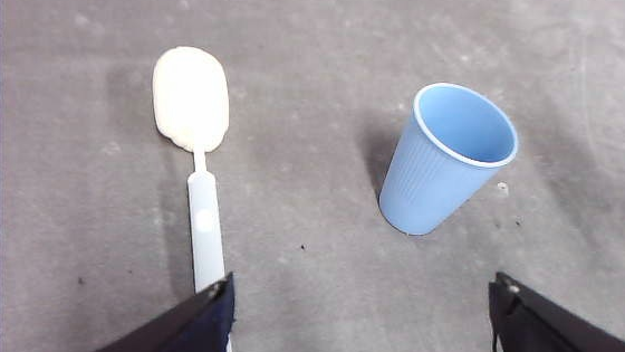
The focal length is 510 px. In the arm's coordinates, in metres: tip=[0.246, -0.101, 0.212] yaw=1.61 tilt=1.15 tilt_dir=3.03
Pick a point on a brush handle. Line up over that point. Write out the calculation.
Brush handle: pixel (207, 247)
Where the gripper would land: below the picture
Offset right in the picture ~ -0.048 m
Offset up in the picture ~ 0.129 m
Picture right, in the arm's axes = (cos(yaw), sin(yaw)) = (cos(1.61), sin(1.61)) = (-0.039, 0.999)
Picture up, in the arm's axes = (-sin(yaw), cos(yaw)) = (-0.999, -0.039)
Move = offset right * picture right + offset up * picture up = -0.048 * (-0.039, 0.999) + 0.129 * (-0.999, -0.039) = (-0.127, -0.053) m
Goal = tip + move = (0.246, -0.101) + (-0.127, -0.053) = (0.119, -0.154) m
Length of the move = sqrt((-0.127)**2 + (-0.053)**2) = 0.138 m
Lined up before the move (within 0.02 m)? 0.138 >= 0.02, so no
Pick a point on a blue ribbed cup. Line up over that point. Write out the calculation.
Blue ribbed cup: pixel (458, 139)
Where the gripper would land: below the picture
Offset right in the picture ~ 0.125 m
Offset up in the picture ~ 0.245 m
Picture right, in the arm's axes = (cos(yaw), sin(yaw)) = (cos(1.61), sin(1.61)) = (-0.039, 0.999)
Picture up, in the arm's axes = (-sin(yaw), cos(yaw)) = (-0.999, -0.039)
Move = offset right * picture right + offset up * picture up = 0.125 * (-0.039, 0.999) + 0.245 * (-0.999, -0.039) = (-0.250, 0.115) m
Goal = tip + move = (0.246, -0.101) + (-0.250, 0.115) = (-0.004, 0.014) m
Length of the move = sqrt((-0.250)**2 + 0.115**2) = 0.275 m
Lined up before the move (within 0.02 m)? 0.275 >= 0.02, so no
